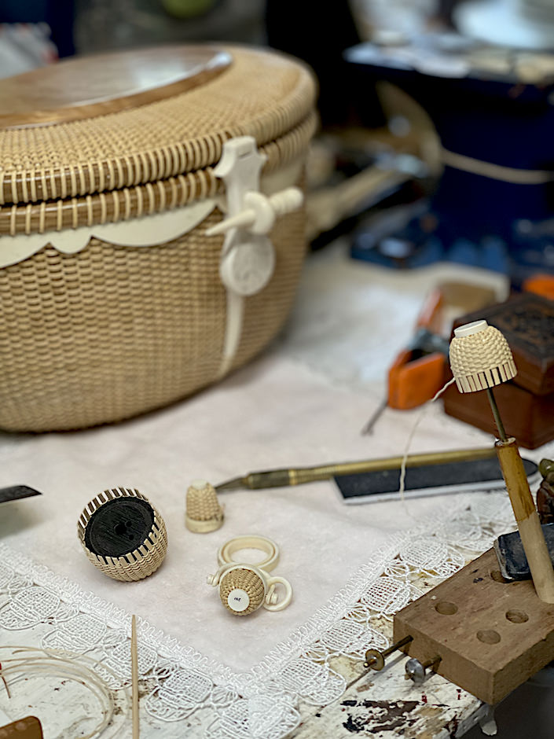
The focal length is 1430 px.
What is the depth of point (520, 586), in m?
0.51
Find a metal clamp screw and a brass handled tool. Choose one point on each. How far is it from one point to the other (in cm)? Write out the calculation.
Metal clamp screw: pixel (380, 656), depth ~ 49.2 cm
Brass handled tool: pixel (345, 469), depth ~ 60.2 cm
Offset across the image ~ 5.7 cm
Depth offset = 60.2 - 49.2 = 11.0 cm
Distance = sqrt(offset across the image**2 + depth offset**2) = sqrt(5.7**2 + 11.0**2) = 12.4 cm
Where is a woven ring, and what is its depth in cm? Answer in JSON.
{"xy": [250, 544], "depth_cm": 56.1}
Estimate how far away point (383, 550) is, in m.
0.56
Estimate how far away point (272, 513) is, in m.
0.58
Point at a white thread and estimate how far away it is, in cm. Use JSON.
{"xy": [411, 437], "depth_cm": 58.5}
